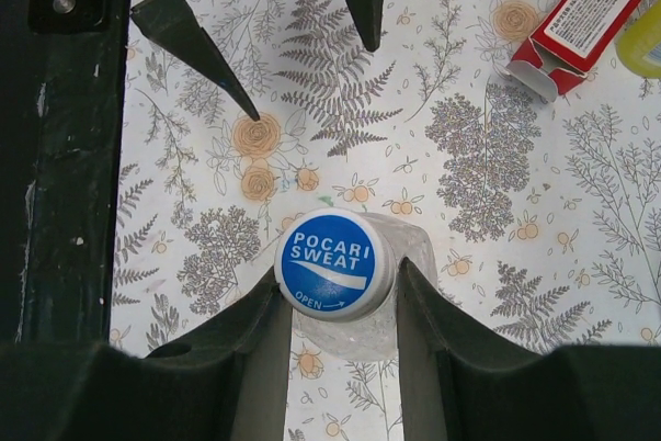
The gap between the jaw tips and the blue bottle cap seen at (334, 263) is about 1.6 in.
